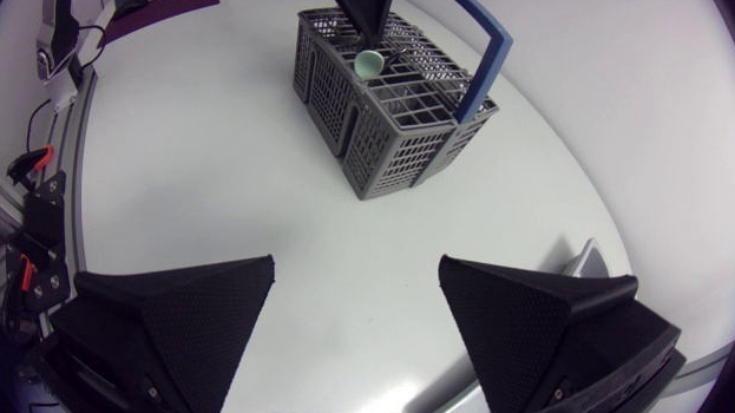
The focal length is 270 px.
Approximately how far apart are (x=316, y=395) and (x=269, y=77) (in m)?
0.410

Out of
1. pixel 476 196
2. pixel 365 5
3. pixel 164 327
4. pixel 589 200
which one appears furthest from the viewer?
pixel 589 200

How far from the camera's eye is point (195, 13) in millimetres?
408

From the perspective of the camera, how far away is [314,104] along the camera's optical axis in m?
0.305

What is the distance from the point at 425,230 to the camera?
301 mm

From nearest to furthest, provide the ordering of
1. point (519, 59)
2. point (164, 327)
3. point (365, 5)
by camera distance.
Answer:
point (164, 327), point (365, 5), point (519, 59)

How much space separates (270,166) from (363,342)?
21.0 centimetres

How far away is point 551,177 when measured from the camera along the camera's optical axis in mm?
427

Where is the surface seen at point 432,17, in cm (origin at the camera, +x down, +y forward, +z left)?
(-58.2, 66.2, -20.7)

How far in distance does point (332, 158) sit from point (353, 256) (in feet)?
0.393

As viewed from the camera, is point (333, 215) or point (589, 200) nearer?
point (333, 215)

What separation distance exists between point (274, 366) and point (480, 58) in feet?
2.483

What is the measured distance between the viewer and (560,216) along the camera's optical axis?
387 mm

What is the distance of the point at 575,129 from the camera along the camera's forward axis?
1.607 ft

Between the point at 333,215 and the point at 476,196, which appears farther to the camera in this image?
the point at 476,196

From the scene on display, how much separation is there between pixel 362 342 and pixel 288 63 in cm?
40.8

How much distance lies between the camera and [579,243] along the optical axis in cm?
37.4

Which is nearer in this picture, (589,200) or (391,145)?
(391,145)

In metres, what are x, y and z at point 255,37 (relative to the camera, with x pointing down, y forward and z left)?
(-0.315, 0.396, 0.208)

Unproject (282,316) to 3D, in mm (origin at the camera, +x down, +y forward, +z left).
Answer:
(101, 221, 76)

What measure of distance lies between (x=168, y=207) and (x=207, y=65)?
25.7 cm

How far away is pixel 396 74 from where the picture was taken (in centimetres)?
22.5

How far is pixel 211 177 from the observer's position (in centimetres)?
26.0
